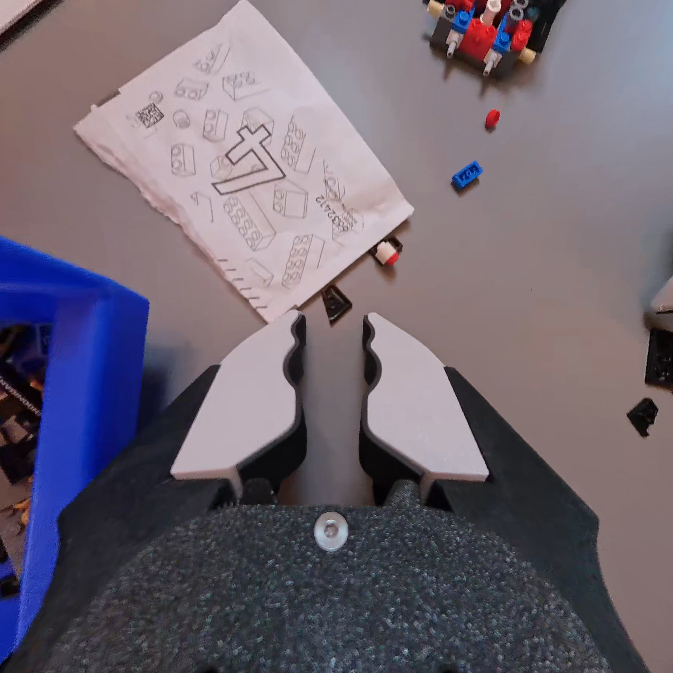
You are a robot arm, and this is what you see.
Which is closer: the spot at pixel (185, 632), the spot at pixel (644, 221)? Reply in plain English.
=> That would be the spot at pixel (185, 632).
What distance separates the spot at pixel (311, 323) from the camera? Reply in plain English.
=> About 14.7 centimetres.
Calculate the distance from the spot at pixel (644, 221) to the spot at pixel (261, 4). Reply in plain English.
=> roughly 25.4 centimetres
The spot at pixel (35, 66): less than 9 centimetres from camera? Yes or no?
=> No.
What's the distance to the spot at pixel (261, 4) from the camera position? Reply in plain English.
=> I'd say 15.4 centimetres.
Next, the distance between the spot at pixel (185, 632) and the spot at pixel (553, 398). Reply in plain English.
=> Around 18.5 centimetres.
